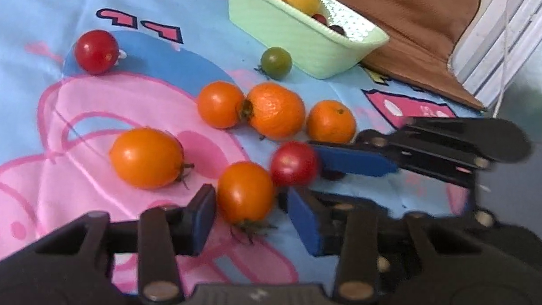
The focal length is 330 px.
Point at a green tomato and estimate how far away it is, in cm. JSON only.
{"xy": [276, 62], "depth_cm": 27.7}
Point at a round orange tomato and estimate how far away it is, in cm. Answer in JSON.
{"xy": [220, 104], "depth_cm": 19.9}
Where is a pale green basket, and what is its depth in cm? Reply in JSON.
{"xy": [295, 37], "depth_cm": 30.5}
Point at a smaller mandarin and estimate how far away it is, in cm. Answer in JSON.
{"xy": [331, 121], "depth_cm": 22.9}
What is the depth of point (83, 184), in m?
0.14
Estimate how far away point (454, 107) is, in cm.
46.7
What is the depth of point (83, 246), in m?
0.07
